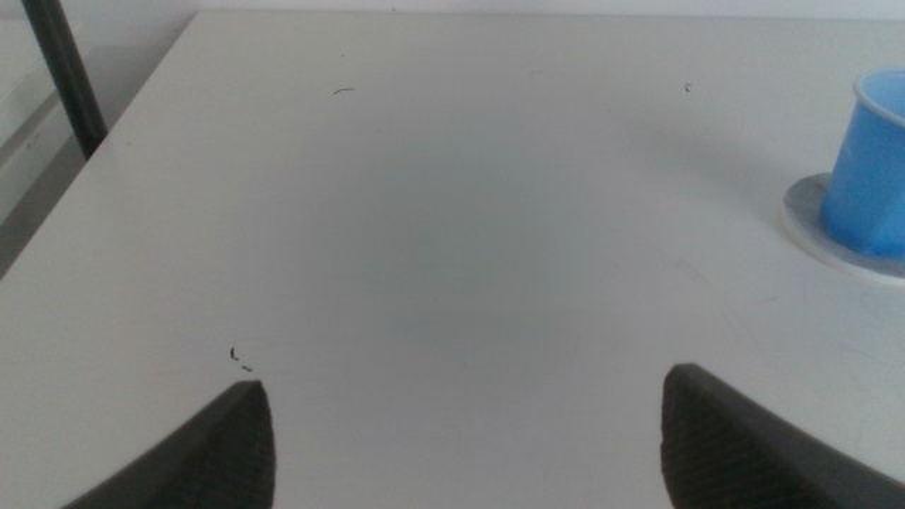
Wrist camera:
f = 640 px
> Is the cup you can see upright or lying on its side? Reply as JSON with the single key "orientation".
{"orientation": "upright"}
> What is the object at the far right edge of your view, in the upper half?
A blue cup
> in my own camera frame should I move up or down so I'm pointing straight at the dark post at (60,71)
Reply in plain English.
Up, as the camera sees it.
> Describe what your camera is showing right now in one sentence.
My two dark gripper fingers are over a mostly bare, pale tabletop with a few small dark marks, with a blue cup on a round, flat base at the right edge and a dark post at the upper left.
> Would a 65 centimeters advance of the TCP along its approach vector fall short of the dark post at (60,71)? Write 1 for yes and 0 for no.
0
